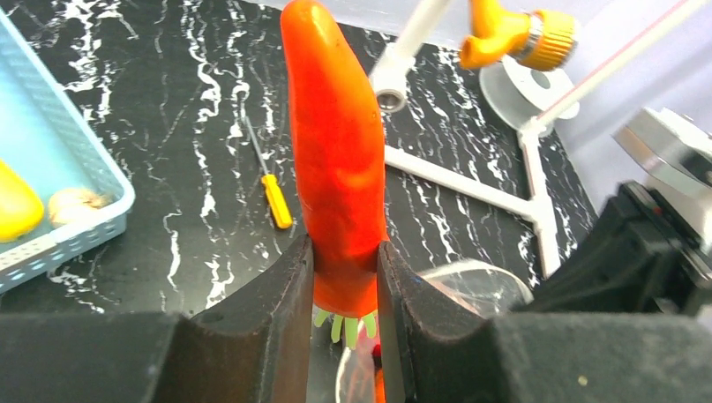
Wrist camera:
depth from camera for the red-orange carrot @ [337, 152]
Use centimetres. Maybe 10.0 centimetres.
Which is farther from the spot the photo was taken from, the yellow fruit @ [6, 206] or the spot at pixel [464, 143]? The spot at pixel [464, 143] is further away.
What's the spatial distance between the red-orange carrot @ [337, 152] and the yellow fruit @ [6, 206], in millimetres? 339 millimetres
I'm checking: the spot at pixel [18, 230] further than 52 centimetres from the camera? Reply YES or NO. NO
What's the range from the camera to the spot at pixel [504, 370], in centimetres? Maybe 3.4 centimetres.
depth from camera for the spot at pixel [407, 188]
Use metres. 0.563 metres.
